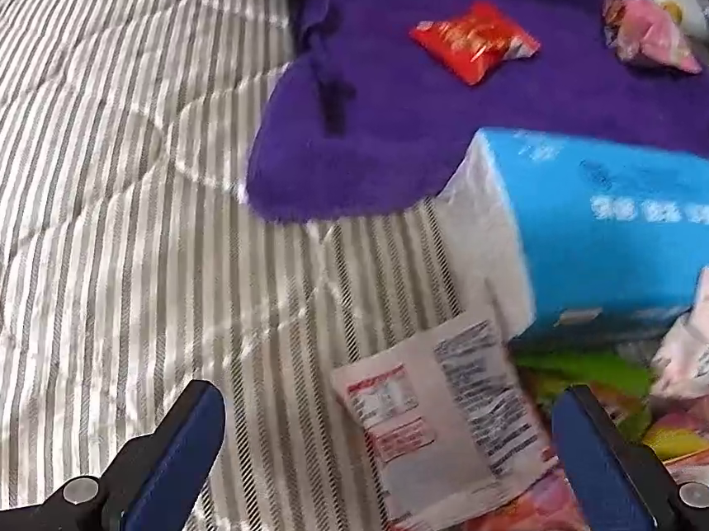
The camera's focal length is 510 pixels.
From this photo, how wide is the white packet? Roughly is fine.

Looks like 6 cm.

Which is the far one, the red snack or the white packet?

The red snack is deeper.

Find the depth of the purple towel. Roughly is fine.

It's 27 cm away.

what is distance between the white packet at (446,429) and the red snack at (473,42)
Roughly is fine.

23 cm or so.

